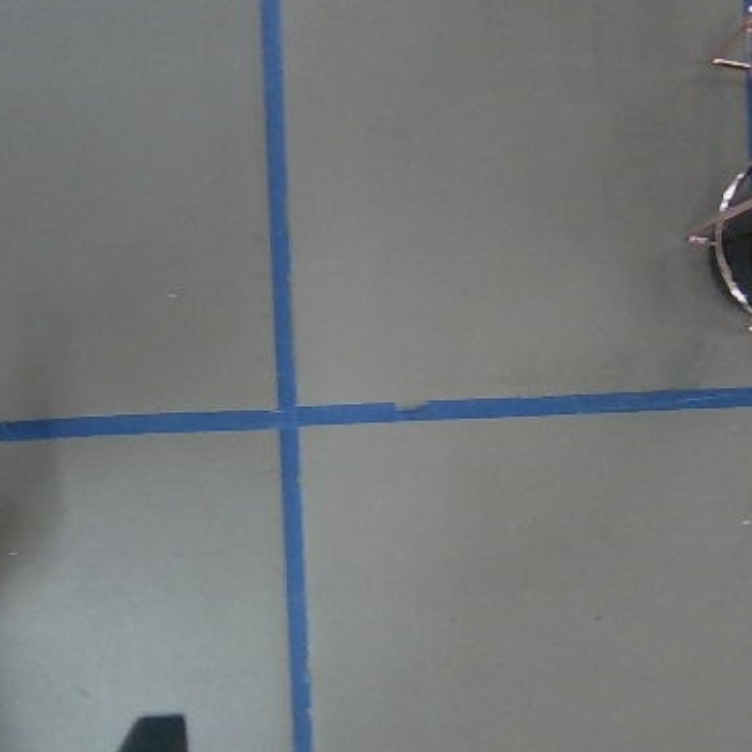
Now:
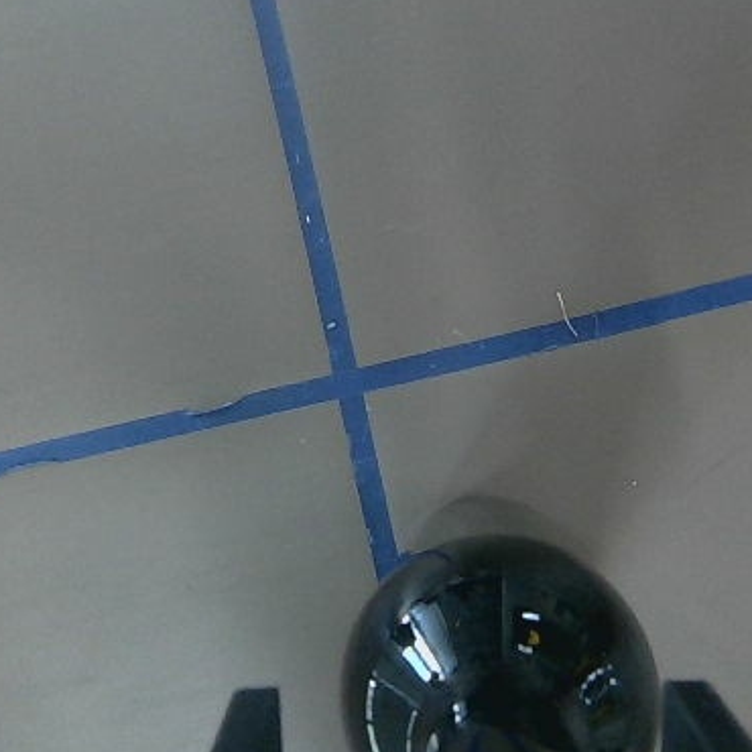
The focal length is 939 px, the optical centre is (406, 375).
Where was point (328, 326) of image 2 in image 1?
out of view
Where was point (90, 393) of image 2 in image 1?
out of view
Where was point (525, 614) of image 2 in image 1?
out of view
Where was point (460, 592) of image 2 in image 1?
moved
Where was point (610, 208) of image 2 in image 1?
[31, 345]
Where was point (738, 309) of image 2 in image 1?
[110, 439]
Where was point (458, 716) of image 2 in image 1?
out of view
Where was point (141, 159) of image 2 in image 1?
out of view
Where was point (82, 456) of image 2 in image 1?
out of view
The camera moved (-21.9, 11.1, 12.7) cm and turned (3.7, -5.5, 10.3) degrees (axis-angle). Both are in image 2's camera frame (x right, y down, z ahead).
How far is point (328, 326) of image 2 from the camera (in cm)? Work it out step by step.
Same point in image 1: out of view, so can't triangulate
Depth ≈ 37.0 cm
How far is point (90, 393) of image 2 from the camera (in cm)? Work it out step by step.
Same point in image 1: out of view, so can't triangulate
Depth ≈ 37.8 cm
